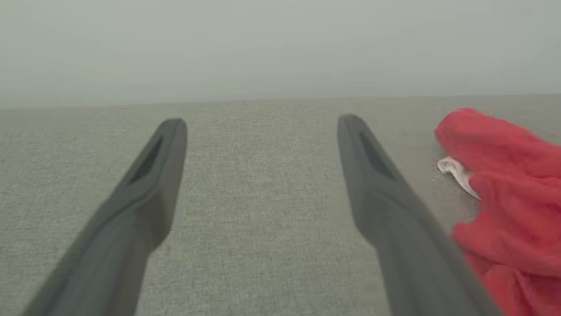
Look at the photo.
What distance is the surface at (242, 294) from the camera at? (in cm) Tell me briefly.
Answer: From where the picture was taken, the surface at (242, 294) is about 23.7 cm away.
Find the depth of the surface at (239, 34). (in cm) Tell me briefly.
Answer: In this image, the depth of the surface at (239, 34) is roughly 54.7 cm.
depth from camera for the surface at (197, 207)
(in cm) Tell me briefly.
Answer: The surface at (197, 207) is at a depth of 28.8 cm.
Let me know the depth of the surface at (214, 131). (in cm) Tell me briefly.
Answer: In this image, the depth of the surface at (214, 131) is roughly 37.6 cm.
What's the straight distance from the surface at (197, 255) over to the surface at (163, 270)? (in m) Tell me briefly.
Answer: From the surface at (197, 255) to the surface at (163, 270) it is 0.022 m.
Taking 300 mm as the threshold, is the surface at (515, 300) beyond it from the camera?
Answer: Nope
